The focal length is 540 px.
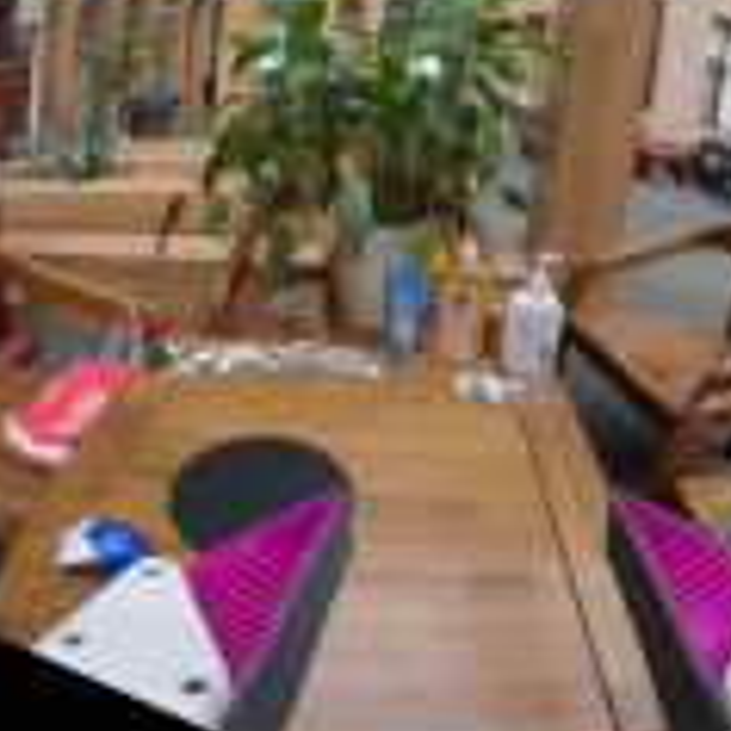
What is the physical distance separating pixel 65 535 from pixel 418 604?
38.4cm

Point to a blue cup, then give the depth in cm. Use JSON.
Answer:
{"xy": [405, 306], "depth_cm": 81.9}

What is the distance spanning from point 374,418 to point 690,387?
828 millimetres

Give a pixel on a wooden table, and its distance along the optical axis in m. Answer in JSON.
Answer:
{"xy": [436, 542], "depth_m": 0.548}

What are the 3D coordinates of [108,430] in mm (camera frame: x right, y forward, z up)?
(-354, 673, -95)

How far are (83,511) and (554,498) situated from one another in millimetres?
549

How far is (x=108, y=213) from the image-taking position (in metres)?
2.290

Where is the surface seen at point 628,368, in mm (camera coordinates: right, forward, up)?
(625, 1195, -18)

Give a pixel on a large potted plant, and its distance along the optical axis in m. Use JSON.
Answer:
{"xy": [374, 108], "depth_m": 1.140}

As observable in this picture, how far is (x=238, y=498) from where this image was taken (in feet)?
1.941

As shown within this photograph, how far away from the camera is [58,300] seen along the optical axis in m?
1.043

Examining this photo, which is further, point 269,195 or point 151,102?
point 151,102

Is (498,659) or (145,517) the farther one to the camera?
(145,517)

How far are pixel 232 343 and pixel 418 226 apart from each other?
521 mm

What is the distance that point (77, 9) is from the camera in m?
4.202

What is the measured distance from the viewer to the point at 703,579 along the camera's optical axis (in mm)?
96

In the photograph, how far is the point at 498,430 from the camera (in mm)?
719

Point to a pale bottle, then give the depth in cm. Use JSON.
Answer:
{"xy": [535, 325], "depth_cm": 79.8}

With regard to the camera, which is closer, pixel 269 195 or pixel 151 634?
pixel 151 634

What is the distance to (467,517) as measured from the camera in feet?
1.898

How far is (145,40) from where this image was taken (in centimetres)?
531.0
